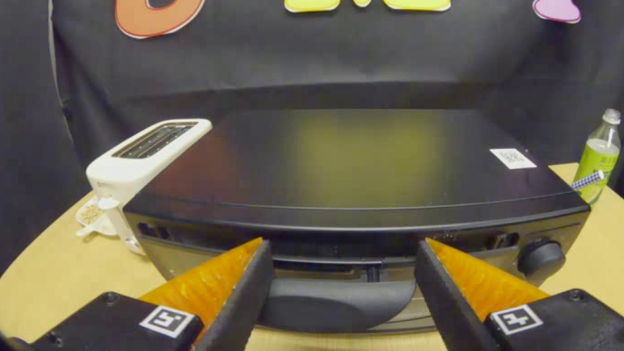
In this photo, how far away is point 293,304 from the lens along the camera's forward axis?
14.4 cm

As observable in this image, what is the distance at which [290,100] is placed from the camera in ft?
1.980

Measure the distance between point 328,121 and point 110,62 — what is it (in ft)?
2.210

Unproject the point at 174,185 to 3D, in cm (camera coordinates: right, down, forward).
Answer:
(-10.8, 1.3, 21.2)

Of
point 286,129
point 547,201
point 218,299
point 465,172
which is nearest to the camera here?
point 218,299

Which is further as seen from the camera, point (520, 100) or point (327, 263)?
point (520, 100)

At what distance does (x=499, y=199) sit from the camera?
0.166m

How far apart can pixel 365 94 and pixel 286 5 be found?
0.280 meters

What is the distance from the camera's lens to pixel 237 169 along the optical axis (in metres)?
0.234

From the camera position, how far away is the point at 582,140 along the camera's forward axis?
57.3 cm

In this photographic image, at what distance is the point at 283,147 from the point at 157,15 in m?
0.586

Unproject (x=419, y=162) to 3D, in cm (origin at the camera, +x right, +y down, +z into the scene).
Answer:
(8.6, -1.0, 22.4)

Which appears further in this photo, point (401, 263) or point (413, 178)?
point (413, 178)

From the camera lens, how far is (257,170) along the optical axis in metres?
0.230

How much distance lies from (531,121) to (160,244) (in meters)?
0.796

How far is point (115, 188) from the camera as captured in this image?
0.915ft

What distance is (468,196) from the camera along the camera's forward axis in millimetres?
175

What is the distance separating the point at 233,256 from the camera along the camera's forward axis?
5.50 inches

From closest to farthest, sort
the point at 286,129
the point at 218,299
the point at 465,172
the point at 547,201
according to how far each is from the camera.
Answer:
1. the point at 218,299
2. the point at 547,201
3. the point at 465,172
4. the point at 286,129

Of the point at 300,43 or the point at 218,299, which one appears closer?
the point at 218,299

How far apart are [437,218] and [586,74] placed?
81.2 centimetres

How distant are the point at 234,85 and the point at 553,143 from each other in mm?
846

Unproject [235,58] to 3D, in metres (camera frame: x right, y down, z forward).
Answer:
(-0.173, -0.281, 0.568)
